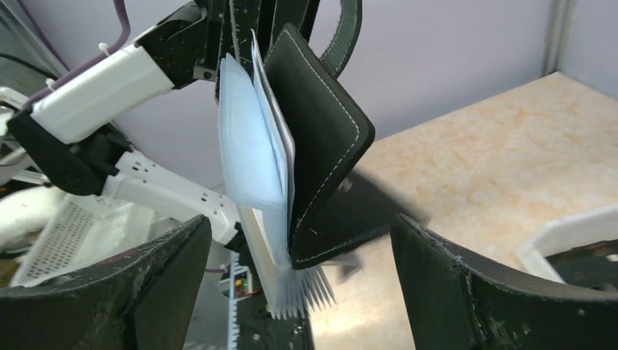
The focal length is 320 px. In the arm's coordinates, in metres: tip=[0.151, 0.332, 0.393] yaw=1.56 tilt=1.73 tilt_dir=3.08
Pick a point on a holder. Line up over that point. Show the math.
Holder: pixel (324, 146)
Spot straight below the gripper: below the picture
Error right in the picture ≈ 0.022 m
Error up in the picture ≈ -0.006 m, ignoring height (the point only appears above the landing spot because of the viewpoint)
Picture right, in the arm's axes = (cos(yaw), sin(yaw)) = (cos(1.56), sin(1.56)) = (0.011, 1.000)
Picture up, in the arm's axes = (-sin(yaw), cos(yaw)) = (-1.000, 0.011)
Move = error right · picture right + error up · picture up = 0.022 · (0.011, 1.000) + (-0.006) · (-1.000, 0.011) = (0.006, 0.022) m
New position = tip + move = (0.151, 0.332) + (0.006, 0.022) = (0.157, 0.354) m
Length of the move = √(0.006² + 0.022²) = 0.023 m
Lined up to begin with (within 0.02 m)? 0.023 ≥ 0.02, so no
